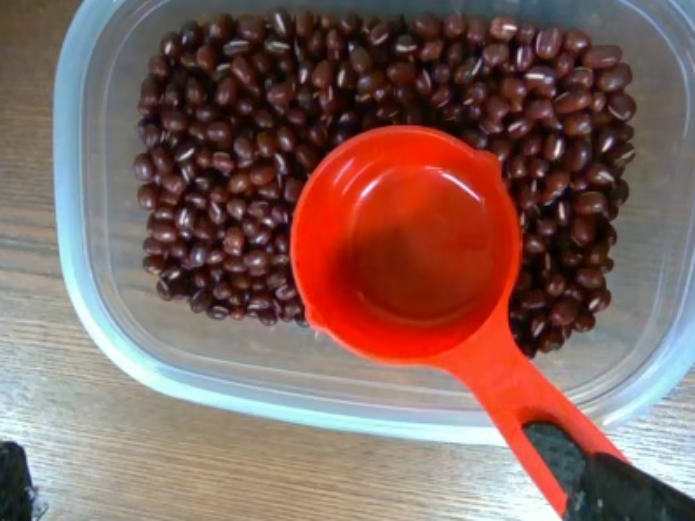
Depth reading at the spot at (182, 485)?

9.3 in.

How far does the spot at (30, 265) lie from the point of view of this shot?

9.1 in.

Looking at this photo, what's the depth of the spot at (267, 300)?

7.0 in.

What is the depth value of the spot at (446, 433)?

5.5 in.

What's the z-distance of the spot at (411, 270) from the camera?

6.1 in.

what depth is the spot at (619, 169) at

6.1 in.

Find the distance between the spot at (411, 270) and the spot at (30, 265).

6.7 in.

